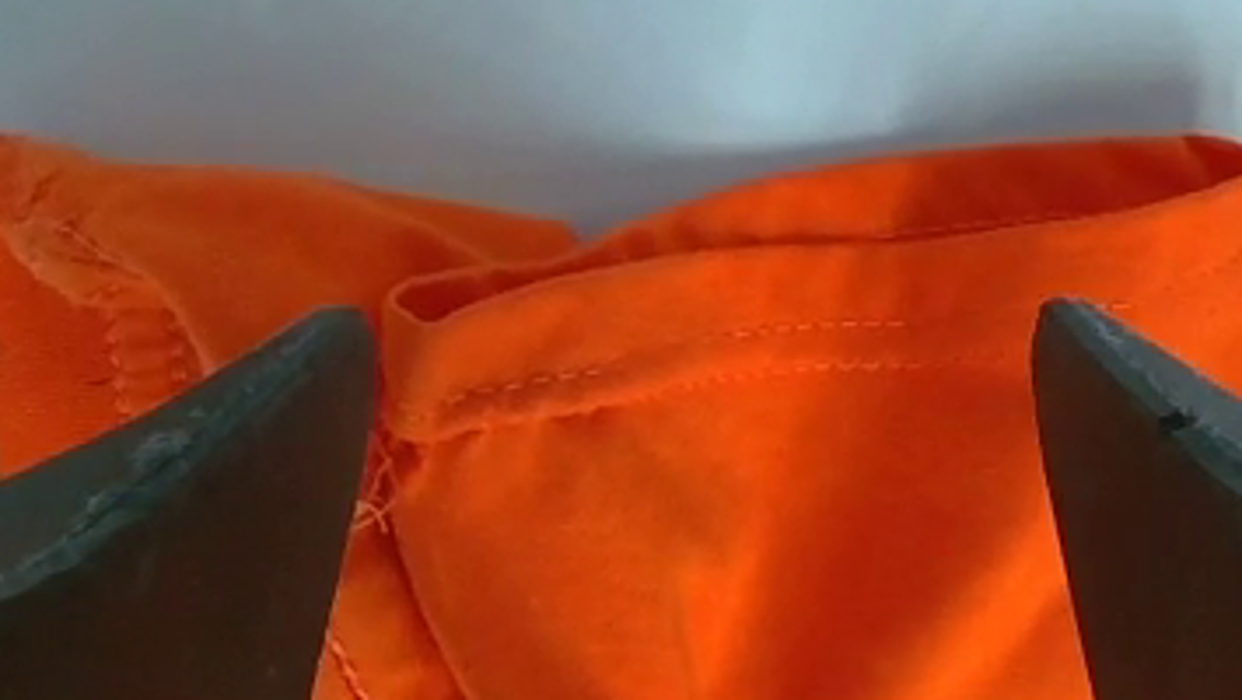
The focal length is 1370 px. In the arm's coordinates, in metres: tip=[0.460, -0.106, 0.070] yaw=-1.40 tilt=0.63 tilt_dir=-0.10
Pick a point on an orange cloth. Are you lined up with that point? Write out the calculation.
Orange cloth: at (697, 698)
Spot straight below the gripper: (626, 189)
Offset right in the image ≈ 0.003 m
Offset up in the image ≈ -0.063 m
Image right, in the arm's axes = (cos(yaw), sin(yaw)) = (cos(-1.40), sin(-1.40)) = (0.170, -0.985)
Image up, in the arm's axes = (-sin(yaw), cos(yaw)) = (0.985, 0.170)
Move = offset right · image right + offset up · image up = 0.003 · (0.170, -0.985) + (-0.063) · (0.985, 0.170) = (-0.062, -0.014) m
New position = tip + move = (0.460, -0.106) + (-0.062, -0.014) = (0.398, -0.120) m
Distance to move = √((-0.062)² + (-0.014)²) = 0.064 m
Lined up (within 0.02 m)? 0.064 ≥ 0.02, so no
